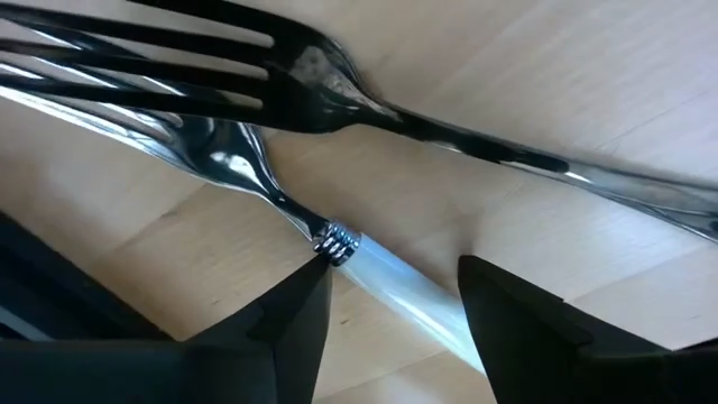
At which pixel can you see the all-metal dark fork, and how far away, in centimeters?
[320,92], 8.1 centimeters

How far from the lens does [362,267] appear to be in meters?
0.105

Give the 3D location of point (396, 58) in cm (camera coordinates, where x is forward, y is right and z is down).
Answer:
(7.8, 0.7, -3.2)

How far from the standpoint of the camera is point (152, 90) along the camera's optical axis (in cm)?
8.3

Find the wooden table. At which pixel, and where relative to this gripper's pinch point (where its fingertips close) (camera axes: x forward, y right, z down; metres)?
[471,158], offset (-0.020, 0.017, -0.031)

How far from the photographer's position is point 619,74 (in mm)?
78

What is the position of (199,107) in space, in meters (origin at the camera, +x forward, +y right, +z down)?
(0.085, -0.038, -0.023)

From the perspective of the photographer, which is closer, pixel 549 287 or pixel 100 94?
pixel 100 94

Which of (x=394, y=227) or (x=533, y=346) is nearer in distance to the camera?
(x=533, y=346)

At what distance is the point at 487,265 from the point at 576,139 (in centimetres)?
3.8

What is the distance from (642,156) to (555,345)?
56mm

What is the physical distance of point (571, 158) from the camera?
0.088 m

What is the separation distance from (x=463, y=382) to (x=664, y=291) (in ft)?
0.238

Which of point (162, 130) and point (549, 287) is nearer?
point (162, 130)

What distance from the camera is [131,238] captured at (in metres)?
0.107

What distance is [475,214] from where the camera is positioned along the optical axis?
3.86 inches

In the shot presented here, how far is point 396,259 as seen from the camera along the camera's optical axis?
10.6cm

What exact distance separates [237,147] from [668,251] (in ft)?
0.396

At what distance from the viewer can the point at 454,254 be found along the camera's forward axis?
0.106m
